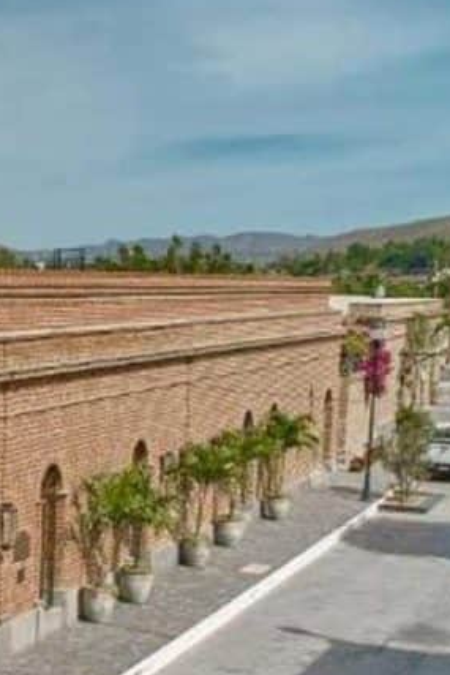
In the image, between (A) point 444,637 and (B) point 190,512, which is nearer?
(A) point 444,637

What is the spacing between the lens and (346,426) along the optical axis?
39073 millimetres

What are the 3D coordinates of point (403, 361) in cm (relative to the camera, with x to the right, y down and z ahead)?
(629, 85, 4747)

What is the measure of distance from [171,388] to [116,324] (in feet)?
9.36

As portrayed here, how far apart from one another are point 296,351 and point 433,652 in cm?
1366

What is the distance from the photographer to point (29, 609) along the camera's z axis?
65.5 ft

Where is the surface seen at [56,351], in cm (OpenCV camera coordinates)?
(-257, 23, 2065)

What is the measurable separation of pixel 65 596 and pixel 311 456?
1489 centimetres

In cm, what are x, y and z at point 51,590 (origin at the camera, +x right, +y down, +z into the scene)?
(-269, 392, 2081)

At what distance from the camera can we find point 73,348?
21215 mm

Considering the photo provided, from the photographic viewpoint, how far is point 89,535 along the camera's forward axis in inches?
851

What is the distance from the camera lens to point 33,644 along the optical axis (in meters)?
19.9

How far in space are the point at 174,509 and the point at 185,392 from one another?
228 centimetres

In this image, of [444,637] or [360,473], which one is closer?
[444,637]

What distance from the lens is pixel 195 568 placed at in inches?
993

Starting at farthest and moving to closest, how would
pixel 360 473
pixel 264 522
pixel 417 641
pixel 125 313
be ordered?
pixel 360 473
pixel 264 522
pixel 125 313
pixel 417 641

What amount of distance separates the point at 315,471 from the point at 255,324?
6332 mm

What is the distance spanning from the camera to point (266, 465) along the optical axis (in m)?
30.6

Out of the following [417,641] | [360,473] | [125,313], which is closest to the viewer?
[417,641]

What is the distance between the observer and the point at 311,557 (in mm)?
26922

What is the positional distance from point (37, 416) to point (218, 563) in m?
6.95

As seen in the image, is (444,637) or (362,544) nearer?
(444,637)
